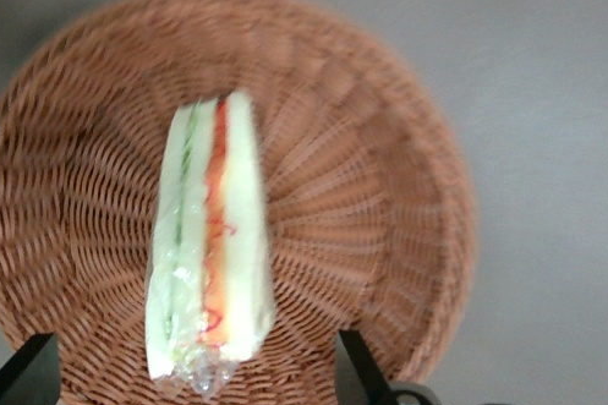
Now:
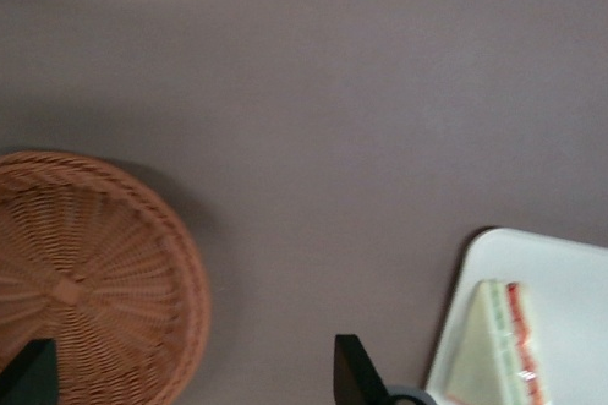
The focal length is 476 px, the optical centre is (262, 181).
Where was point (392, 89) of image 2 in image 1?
out of view
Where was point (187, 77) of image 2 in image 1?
out of view
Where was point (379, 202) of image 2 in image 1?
out of view
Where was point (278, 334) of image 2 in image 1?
[480, 393]
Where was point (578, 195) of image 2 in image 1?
out of view
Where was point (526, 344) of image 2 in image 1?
out of view
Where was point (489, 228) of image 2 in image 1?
out of view
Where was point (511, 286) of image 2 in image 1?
out of view
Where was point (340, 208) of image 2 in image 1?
out of view
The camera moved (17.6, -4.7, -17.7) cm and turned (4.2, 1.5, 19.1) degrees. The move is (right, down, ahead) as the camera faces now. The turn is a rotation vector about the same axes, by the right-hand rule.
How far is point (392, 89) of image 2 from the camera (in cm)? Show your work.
Match in image 1: out of view, so can't triangulate
Estimated depth ≈ 46.9 cm
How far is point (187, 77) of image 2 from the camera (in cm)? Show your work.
Match in image 1: out of view, so can't triangulate
Estimated depth ≈ 46.3 cm
